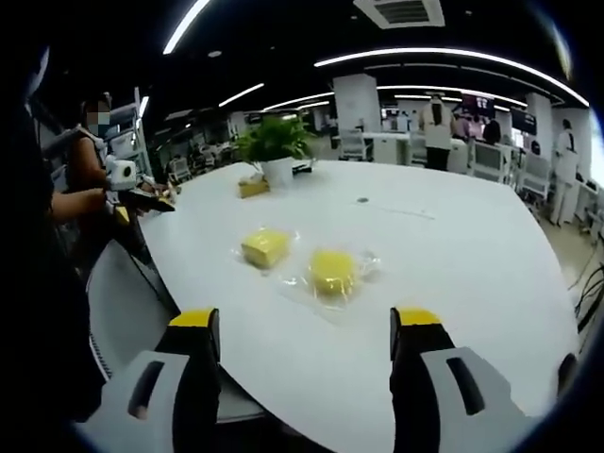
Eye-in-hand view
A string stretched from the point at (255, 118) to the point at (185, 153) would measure 2.32 meters.
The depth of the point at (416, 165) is 2.68 meters.
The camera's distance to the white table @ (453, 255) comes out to 0.33 meters.
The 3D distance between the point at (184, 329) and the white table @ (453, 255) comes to 0.45 meters.
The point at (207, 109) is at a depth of 4.74 meters.
